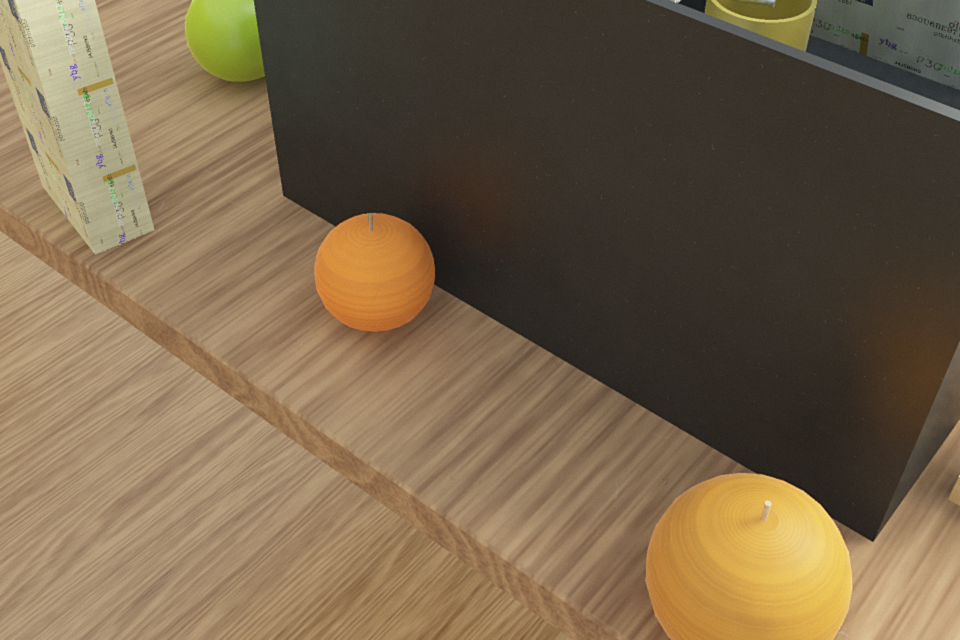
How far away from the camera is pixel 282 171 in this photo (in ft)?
2.251

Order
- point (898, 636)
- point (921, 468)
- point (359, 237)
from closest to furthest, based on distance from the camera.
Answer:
point (898, 636) < point (921, 468) < point (359, 237)

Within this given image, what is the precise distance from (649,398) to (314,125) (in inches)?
9.61

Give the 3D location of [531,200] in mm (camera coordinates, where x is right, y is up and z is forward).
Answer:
(25, 58, 546)

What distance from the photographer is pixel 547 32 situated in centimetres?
47.9

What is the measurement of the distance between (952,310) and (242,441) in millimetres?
1127

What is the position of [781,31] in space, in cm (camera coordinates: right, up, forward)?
(18.8, 18.0, 69.7)

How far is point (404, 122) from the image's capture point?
22.79 inches

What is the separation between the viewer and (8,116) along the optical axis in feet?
2.505

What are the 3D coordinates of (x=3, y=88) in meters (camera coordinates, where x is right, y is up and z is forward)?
(-0.336, 0.163, 0.788)

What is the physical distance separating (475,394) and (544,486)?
68mm

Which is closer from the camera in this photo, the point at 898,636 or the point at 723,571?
the point at 723,571

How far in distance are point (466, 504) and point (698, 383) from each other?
0.412ft

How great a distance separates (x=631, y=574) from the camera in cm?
50.5

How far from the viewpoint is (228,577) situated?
4.209 ft

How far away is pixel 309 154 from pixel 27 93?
0.517ft

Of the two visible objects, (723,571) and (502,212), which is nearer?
(723,571)

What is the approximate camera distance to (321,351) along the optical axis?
60.5cm

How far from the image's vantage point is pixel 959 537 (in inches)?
20.46

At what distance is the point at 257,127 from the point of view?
0.755 m

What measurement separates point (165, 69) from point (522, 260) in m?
0.371

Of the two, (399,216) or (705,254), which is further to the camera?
(399,216)

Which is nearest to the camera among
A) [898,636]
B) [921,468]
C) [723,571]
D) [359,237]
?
[723,571]
